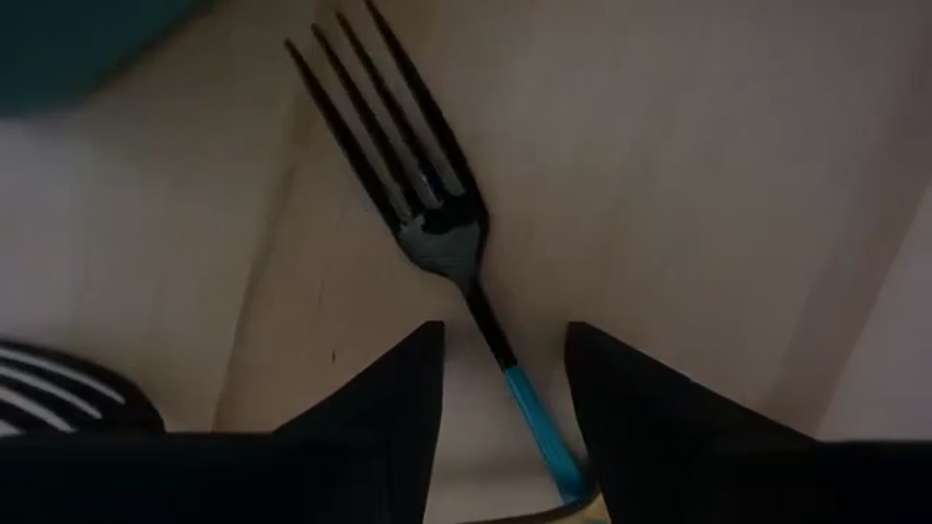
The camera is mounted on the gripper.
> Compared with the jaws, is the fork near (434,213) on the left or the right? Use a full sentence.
Relative to my fingers, the fork near (434,213) is on my left.
